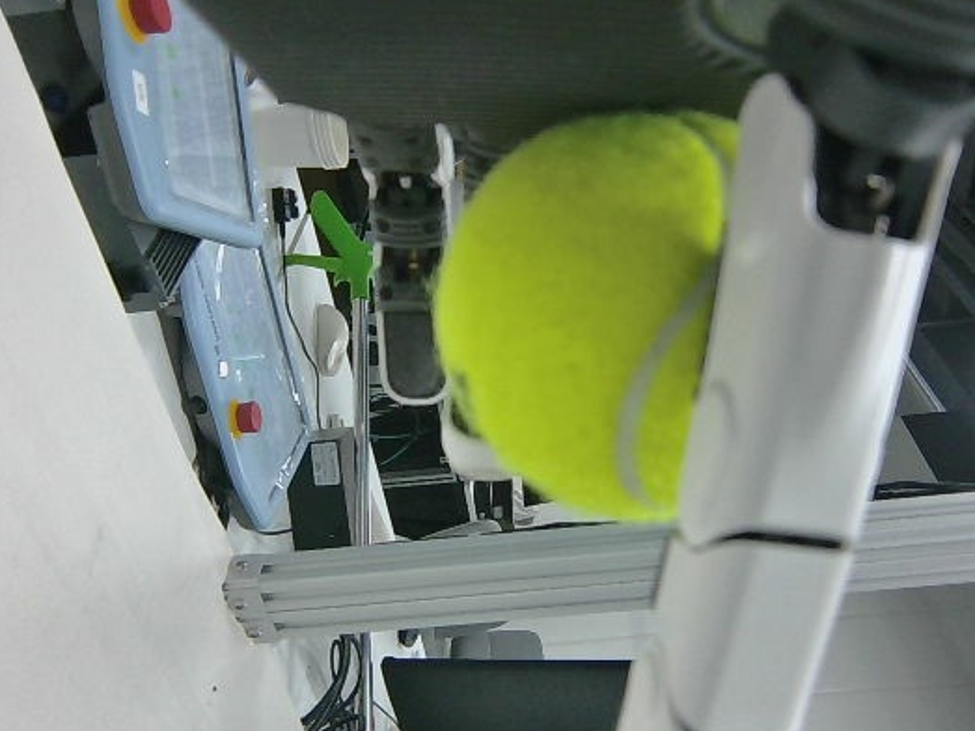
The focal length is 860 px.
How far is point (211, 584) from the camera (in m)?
0.589
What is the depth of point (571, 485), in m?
0.111
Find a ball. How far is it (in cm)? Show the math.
Location: (590, 310)
Opposite edges: (543, 492), (600, 116)
Span in the image = sqrt((600 - 543)**2 + (492 - 116)**2) = 380 px
Physical span ~ 4.8 cm
Distance = focal length * physical span / span in the image = 860 * 4.8 / 380 = 10.9 cm
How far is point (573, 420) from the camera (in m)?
0.104
